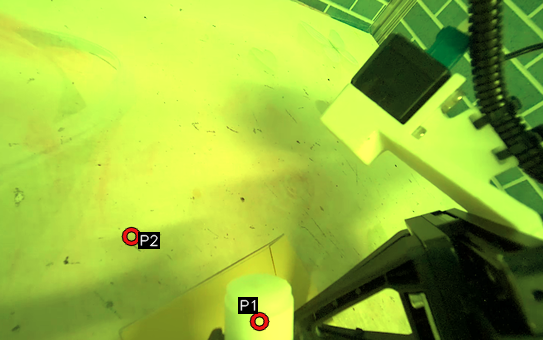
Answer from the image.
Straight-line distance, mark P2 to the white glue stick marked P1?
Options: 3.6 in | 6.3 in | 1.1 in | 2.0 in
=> 3.6 in
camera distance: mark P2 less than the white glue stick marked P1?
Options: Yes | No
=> No
